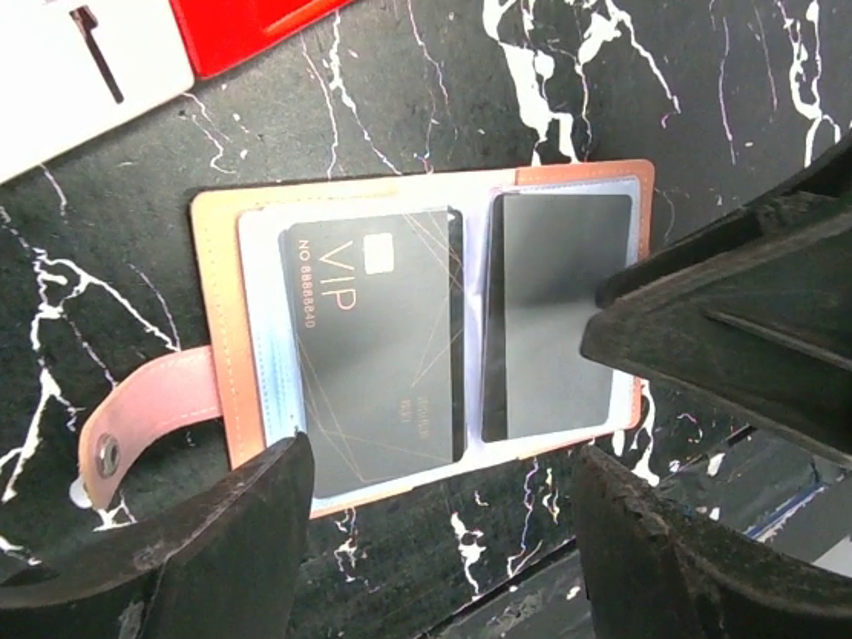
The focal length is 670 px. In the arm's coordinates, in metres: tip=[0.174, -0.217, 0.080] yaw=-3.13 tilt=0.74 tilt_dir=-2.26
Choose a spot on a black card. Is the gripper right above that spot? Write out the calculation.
Black card: pixel (371, 267)
Going straight down, the gripper lands at: (336, 376)
Gap right in the picture ≈ 0.013 m
Gap up in the picture ≈ 0.032 m
Picture right, in the arm's axes = (cos(yaw), sin(yaw)) = (cos(-3.13), sin(-3.13)) = (-1.000, -0.012)
Picture up, in the arm's axes = (-sin(yaw), cos(yaw)) = (0.012, -1.000)
Move = gap right × picture right + gap up × picture up = 0.013 × (-1.000, -0.012) + 0.032 × (0.012, -1.000) = (-0.013, -0.032) m
Target = tip + move = (0.174, -0.217) + (-0.013, -0.032) = (0.161, -0.249) m
Distance to move = √((-0.013)² + (-0.032)²) = 0.035 m
Lined up (within 0.02 m)? 0.035 ≥ 0.02, so no
